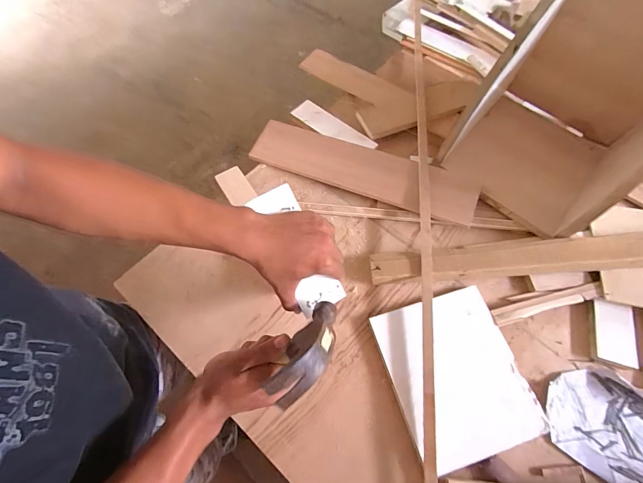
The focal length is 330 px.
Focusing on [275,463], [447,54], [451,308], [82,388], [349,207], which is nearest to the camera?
[82,388]

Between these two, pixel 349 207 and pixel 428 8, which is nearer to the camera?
pixel 349 207

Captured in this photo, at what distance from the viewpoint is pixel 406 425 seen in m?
0.496

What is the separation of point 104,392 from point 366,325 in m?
0.380

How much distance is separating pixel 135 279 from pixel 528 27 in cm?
77.1

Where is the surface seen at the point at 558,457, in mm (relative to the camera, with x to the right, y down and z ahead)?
(348, 318, 487)

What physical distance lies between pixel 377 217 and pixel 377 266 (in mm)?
120

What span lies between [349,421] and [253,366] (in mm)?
234

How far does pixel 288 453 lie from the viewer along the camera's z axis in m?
0.493

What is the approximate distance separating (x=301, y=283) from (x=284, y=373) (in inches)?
4.95

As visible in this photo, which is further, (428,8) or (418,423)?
(428,8)

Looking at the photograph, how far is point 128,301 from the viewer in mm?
581

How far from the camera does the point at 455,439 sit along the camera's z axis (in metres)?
0.483

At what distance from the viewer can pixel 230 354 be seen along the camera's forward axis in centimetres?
37.7

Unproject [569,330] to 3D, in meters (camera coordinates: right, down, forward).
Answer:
(0.428, 0.153, 0.571)

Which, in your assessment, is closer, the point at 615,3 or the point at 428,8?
the point at 615,3

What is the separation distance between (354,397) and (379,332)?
11.0cm

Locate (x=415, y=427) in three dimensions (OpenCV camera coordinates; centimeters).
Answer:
(14.0, 27.6, 49.2)

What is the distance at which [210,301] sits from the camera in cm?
59.7

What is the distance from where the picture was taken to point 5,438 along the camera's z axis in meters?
0.279

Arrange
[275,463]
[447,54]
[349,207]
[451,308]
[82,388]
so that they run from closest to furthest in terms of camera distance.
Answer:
1. [82,388]
2. [275,463]
3. [451,308]
4. [349,207]
5. [447,54]

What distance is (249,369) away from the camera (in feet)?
1.192

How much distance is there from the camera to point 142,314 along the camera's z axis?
0.573 metres
